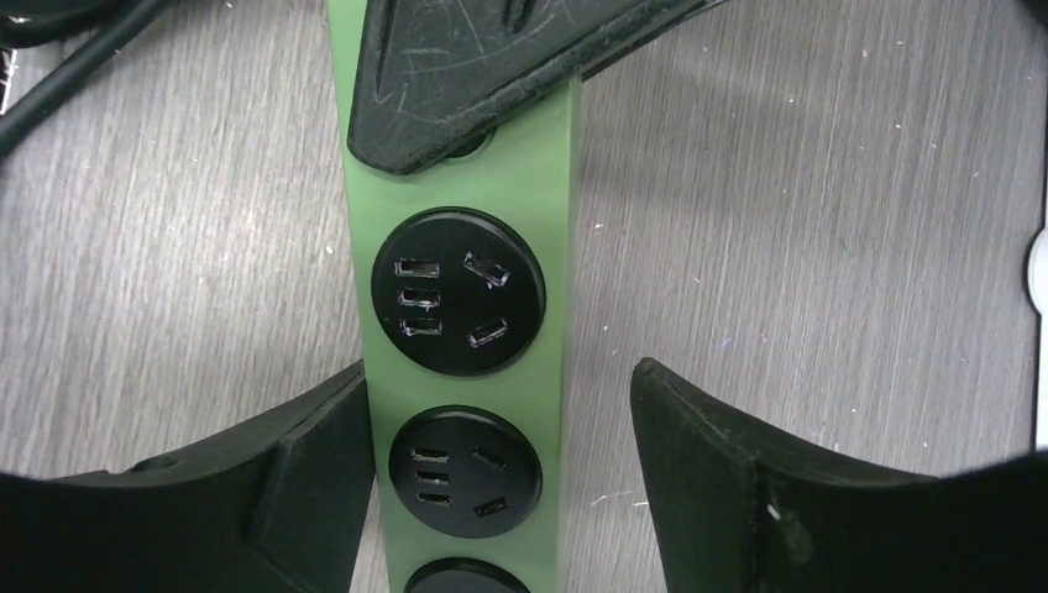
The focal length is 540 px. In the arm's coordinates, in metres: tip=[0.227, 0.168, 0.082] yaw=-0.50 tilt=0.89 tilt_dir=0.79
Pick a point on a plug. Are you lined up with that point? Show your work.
Plug: pixel (464, 460)
Spot straight below the gripper: (506, 367)
Gap right in the picture ≈ -0.019 m
Gap up in the picture ≈ -0.015 m
Picture right, in the arm's axes = (cos(yaw), sin(yaw)) = (cos(-0.50), sin(-0.50)) = (0.878, -0.479)
Picture up, in the arm's axes = (-sin(yaw), cos(yaw)) = (0.479, 0.878)
Move = gap right · picture right + gap up · picture up = -0.019 · (0.878, -0.479) + (-0.015) · (0.479, 0.878) = (-0.024, -0.004) m
Target = tip + move = (0.227, 0.168) + (-0.024, -0.004) = (0.203, 0.164) m
Distance to move = √((-0.024)² + (-0.004)²) = 0.024 m
Lined up (within 0.02 m)? 0.024 ≥ 0.02, so no
